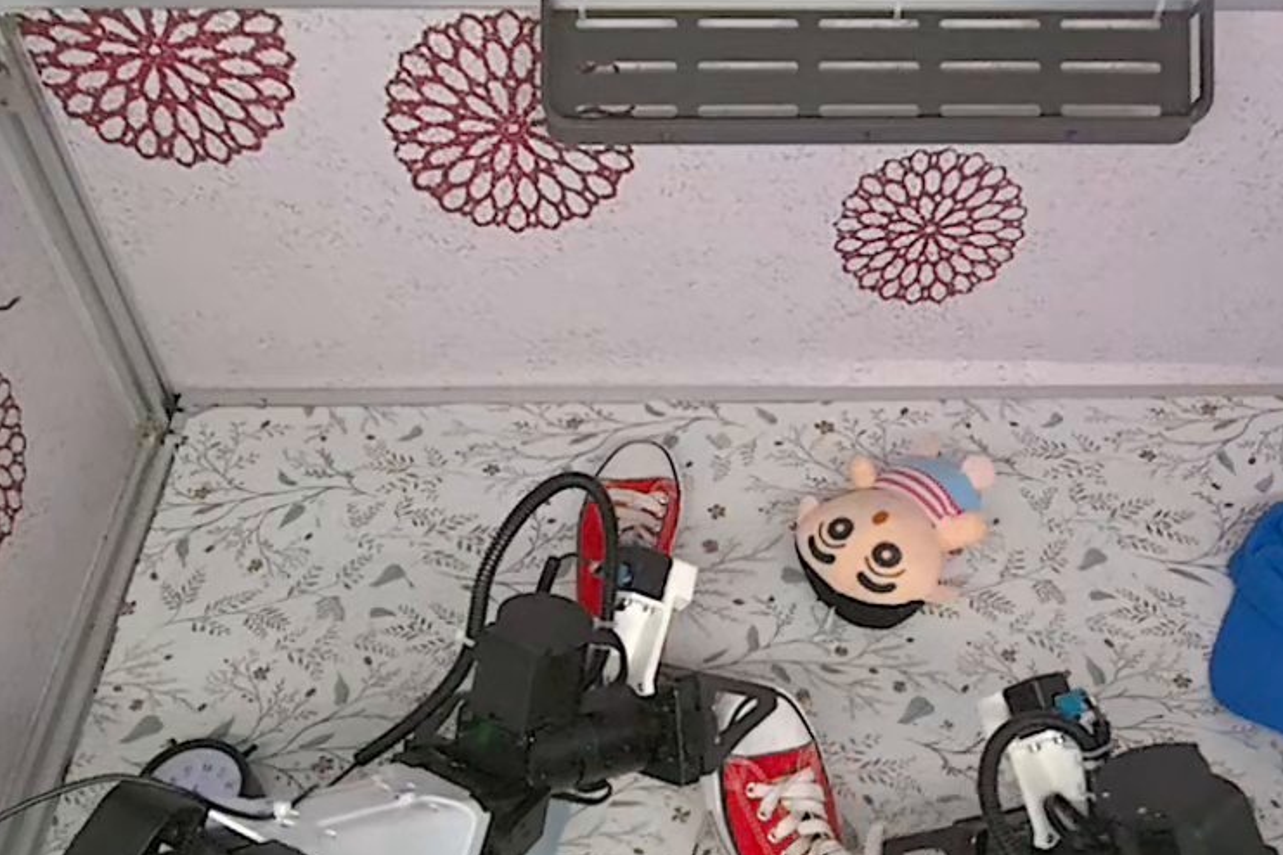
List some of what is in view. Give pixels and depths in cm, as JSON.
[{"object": "plush doll head toy", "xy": [873, 551], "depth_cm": 101.7}]
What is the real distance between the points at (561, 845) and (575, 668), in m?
0.27
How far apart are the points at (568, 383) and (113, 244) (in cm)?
42.5
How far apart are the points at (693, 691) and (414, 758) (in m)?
0.18
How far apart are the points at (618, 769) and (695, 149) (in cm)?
55.7
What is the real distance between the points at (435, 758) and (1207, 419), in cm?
83.8
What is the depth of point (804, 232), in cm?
114.8
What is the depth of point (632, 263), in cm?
117.0
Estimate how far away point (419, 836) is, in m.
0.62
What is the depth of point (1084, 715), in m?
0.71
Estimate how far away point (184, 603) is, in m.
1.09
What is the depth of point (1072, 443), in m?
1.20
